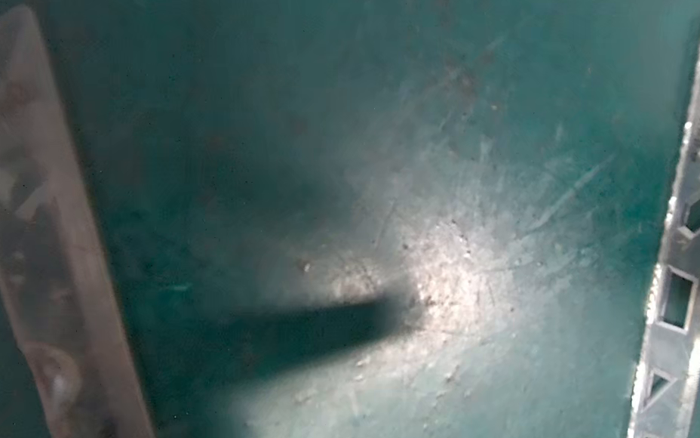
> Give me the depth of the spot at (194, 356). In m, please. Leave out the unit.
0.104
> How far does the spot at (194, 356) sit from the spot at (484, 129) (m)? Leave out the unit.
0.074
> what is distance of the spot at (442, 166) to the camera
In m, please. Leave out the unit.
0.109
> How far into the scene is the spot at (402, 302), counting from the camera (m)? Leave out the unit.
0.115
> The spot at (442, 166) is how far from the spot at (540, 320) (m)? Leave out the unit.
0.052
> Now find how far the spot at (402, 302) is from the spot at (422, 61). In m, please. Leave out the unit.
0.049
